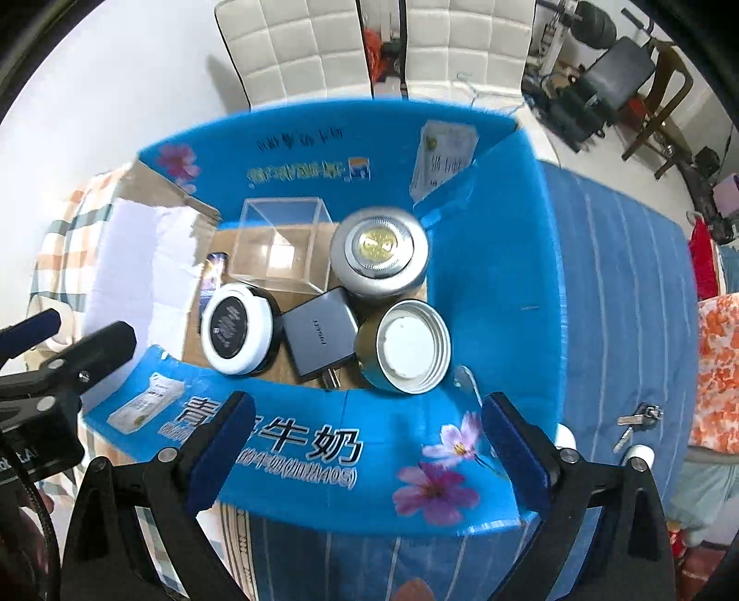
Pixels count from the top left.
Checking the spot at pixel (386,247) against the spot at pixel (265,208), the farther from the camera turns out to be the spot at pixel (265,208).
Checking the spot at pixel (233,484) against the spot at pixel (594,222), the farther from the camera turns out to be the spot at pixel (594,222).
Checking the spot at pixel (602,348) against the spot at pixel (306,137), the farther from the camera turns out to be the spot at pixel (602,348).
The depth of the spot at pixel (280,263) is 237 mm.
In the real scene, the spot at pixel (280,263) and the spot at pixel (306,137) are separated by 112 mm, point to point.
